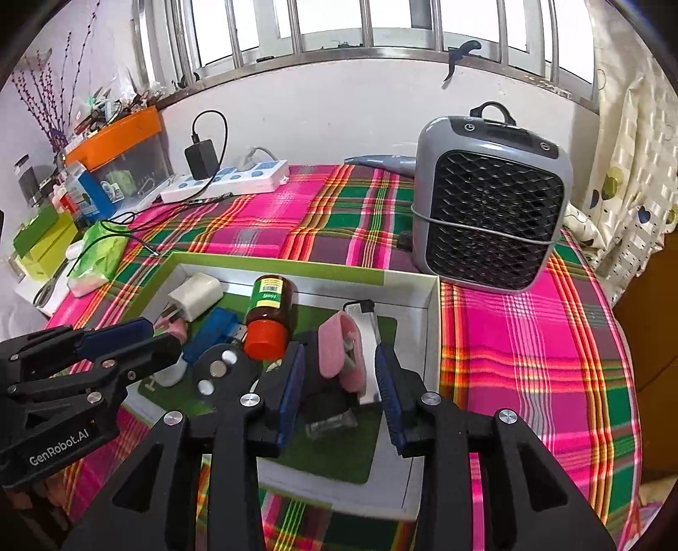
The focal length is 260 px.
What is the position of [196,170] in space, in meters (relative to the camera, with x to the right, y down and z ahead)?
(-0.245, -0.199, 0.375)

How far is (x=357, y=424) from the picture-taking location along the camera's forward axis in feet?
0.422

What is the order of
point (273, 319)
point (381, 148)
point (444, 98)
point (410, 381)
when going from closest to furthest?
1. point (410, 381)
2. point (273, 319)
3. point (444, 98)
4. point (381, 148)

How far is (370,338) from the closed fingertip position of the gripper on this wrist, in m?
0.041

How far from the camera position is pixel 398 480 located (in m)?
0.110

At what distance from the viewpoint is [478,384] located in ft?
0.468

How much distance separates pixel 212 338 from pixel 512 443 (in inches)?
7.20

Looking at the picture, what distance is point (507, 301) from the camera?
188mm

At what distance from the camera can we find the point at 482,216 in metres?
0.148

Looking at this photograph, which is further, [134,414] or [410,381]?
[134,414]

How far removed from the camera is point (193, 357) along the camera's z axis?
0.158m

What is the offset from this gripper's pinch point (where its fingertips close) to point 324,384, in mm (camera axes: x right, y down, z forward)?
(-8, 18, 7)

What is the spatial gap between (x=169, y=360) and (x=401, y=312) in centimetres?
15.7

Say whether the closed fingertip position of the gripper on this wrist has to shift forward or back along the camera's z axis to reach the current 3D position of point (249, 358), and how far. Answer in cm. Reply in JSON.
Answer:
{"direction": "forward", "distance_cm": 3.1}

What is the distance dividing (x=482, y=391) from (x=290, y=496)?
0.129 meters

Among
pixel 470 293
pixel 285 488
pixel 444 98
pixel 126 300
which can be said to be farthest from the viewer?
pixel 444 98

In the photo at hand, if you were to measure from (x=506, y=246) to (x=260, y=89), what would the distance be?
21.35 inches

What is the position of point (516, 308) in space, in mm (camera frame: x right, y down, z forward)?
(152, 20, 183)

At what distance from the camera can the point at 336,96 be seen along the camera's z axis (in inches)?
16.45

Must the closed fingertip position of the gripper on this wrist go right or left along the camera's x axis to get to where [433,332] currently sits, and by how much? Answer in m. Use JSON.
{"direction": "right", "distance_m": 0.059}

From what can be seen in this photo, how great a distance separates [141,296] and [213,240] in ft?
0.381

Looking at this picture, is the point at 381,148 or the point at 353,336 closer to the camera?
the point at 353,336

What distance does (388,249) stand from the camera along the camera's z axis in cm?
23.5

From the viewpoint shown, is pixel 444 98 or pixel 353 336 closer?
pixel 353 336

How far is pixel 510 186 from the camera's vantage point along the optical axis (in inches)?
4.94

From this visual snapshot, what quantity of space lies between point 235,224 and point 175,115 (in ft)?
1.529

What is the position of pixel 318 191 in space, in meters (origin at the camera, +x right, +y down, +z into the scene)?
(-0.027, -0.129, 0.346)
